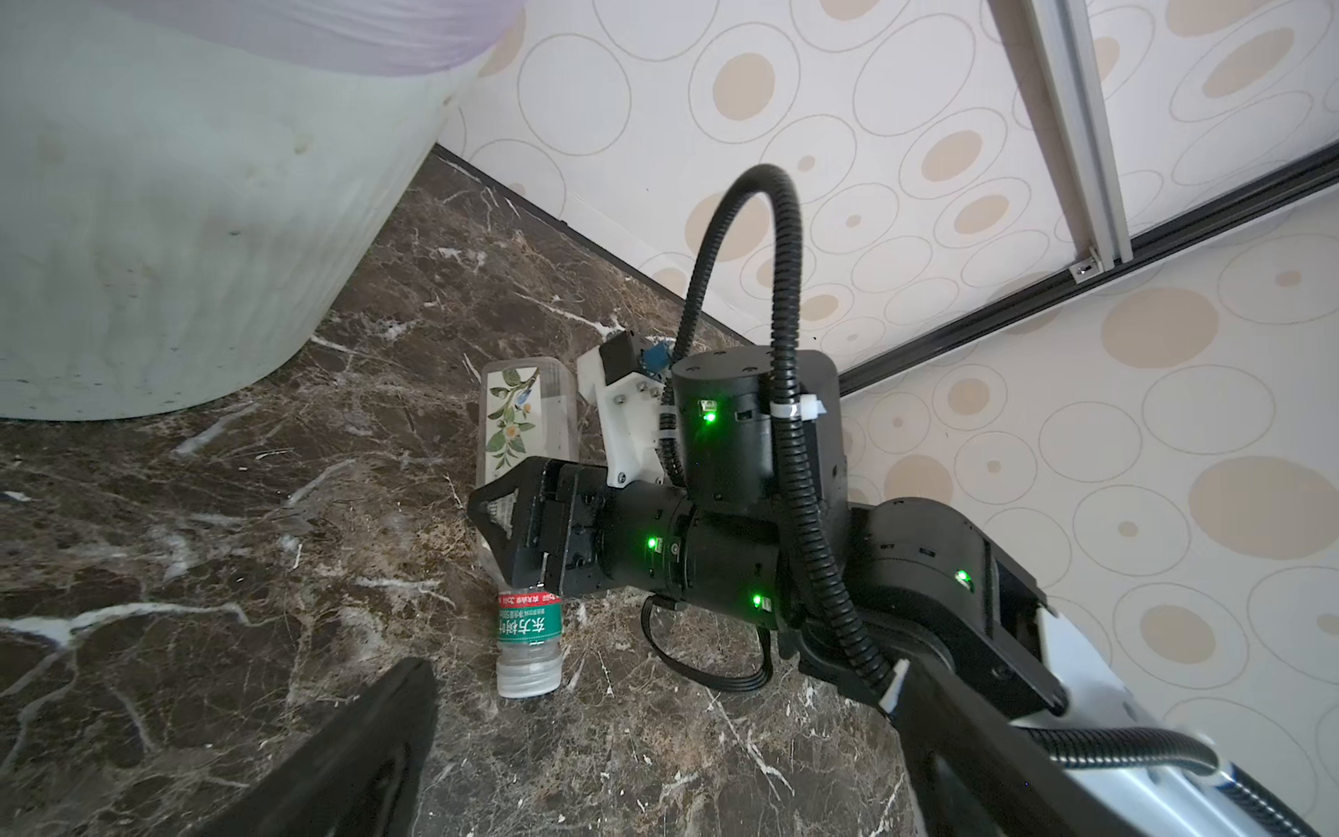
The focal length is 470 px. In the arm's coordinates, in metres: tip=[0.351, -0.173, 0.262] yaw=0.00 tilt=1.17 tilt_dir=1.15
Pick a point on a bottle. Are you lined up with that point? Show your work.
Bottle: at (521, 416)
Going straight down, the gripper lands at: (327, 707)
Offset right in the picture ≈ 0.058 m
Offset up in the picture ≈ 0.172 m
Picture right, in the arm's axes = (cos(yaw), sin(yaw)) = (cos(0.00), sin(0.00)) = (1.000, 0.000)
Picture up, in the arm's axes = (-sin(yaw), cos(yaw)) = (0.000, 1.000)
Move = offset right × picture right + offset up × picture up = 0.058 × (1.000, 0.000) + 0.172 × (0.000, 1.000) = (0.058, 0.172) m
New position = tip + move = (0.351, -0.173) + (0.058, 0.172) = (0.409, -0.001) m
Distance to move = √(0.058² + 0.172²) = 0.182 m
Lined up (within 0.02 m)? 0.182 ≥ 0.02, so no
